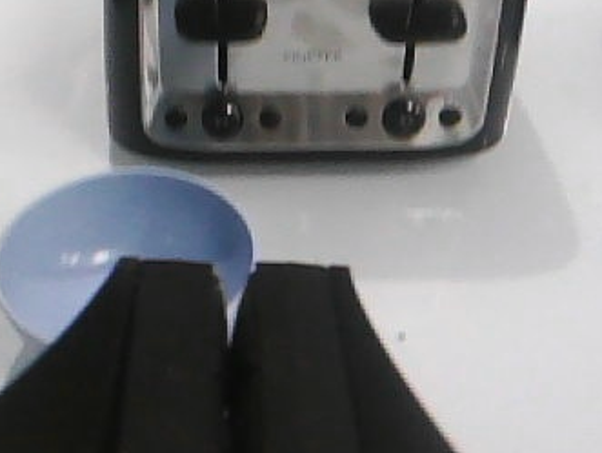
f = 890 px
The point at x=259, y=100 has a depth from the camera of 22.0 in.
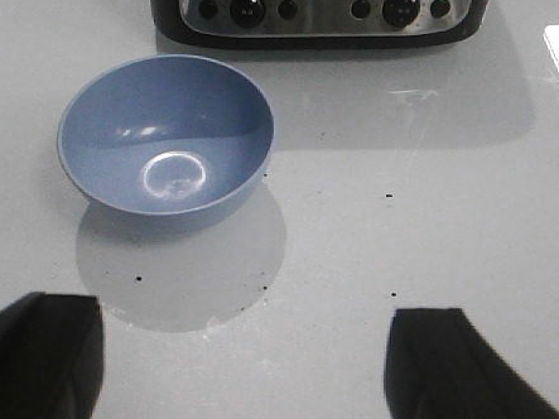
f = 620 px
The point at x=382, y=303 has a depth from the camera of 14.9 in.
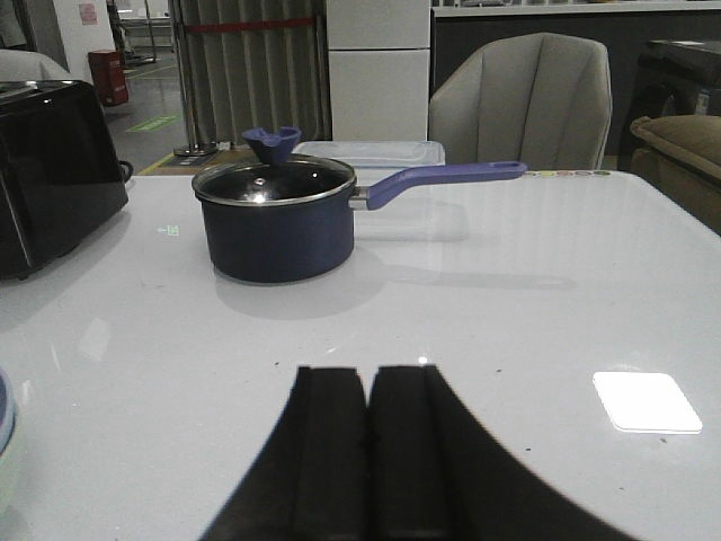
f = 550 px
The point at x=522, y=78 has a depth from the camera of 61.2 in.
